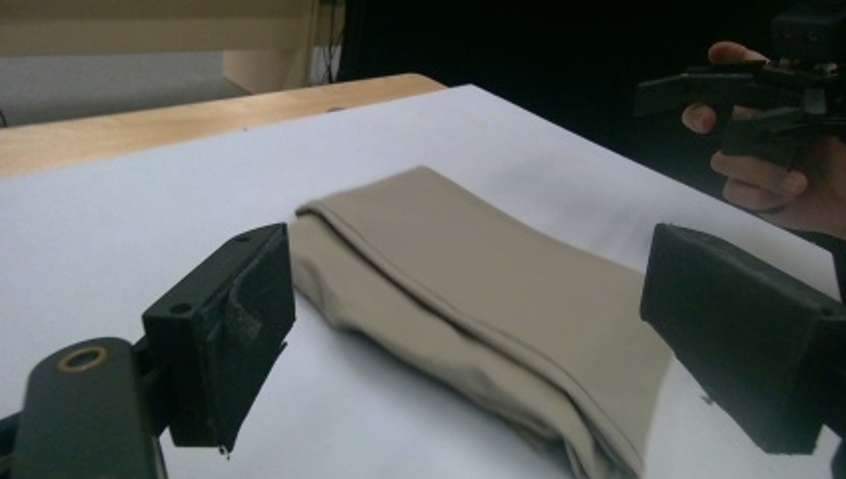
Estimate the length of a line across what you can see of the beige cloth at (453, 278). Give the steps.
Actual size ≈ 24.8 cm
Edges: (324, 198), (653, 402)
Size in pixels = √((653 − 324)² + (402 − 198)²) = 387 px
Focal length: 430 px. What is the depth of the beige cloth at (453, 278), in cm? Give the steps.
Depth = focal length × actual size ÷ size in pixels = 430 × 24.8 ÷ 387 = 27.6 cm
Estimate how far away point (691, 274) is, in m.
0.085
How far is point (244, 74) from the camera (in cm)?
220.2
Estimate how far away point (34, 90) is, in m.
1.727
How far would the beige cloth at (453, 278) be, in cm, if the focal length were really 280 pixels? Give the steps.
Depth = focal length × actual size ÷ size in pixels = 280 × 24.8 ÷ 387 = 17.9 cm
